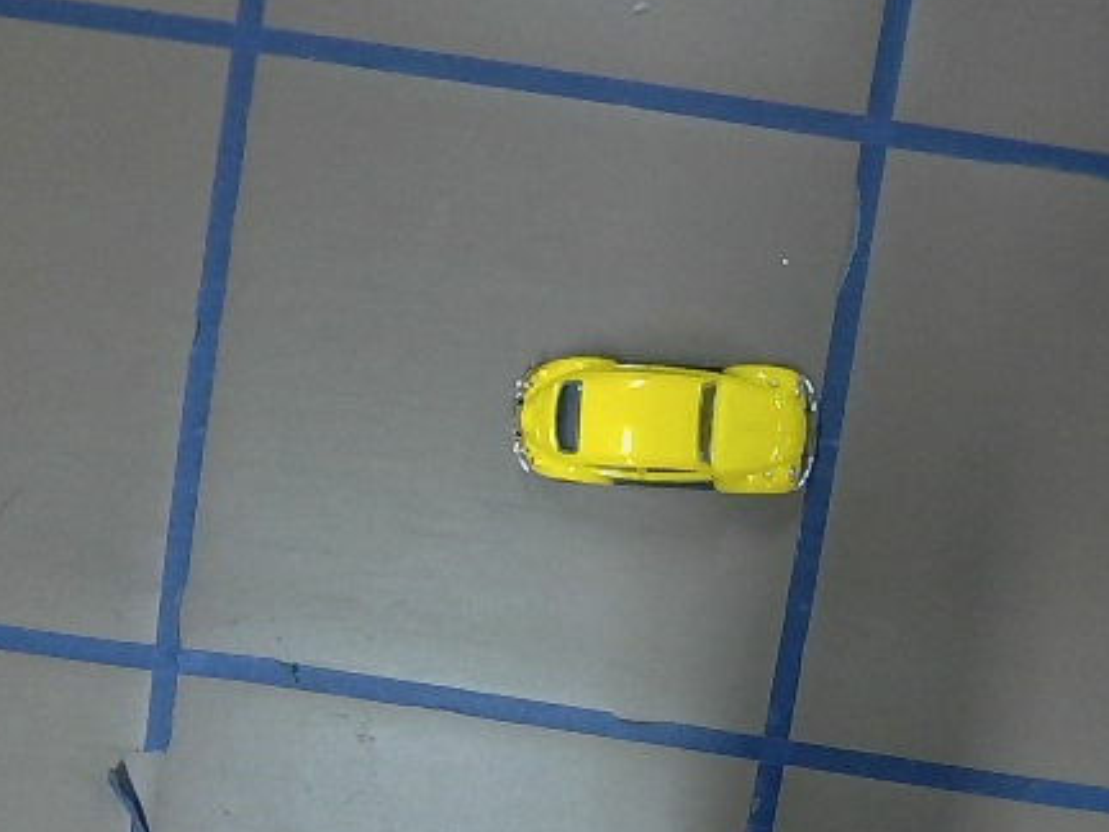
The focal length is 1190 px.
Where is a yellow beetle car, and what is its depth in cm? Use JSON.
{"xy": [596, 419], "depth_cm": 42.6}
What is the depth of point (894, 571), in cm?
46.2
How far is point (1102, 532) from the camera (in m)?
0.460
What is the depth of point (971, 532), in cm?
46.1
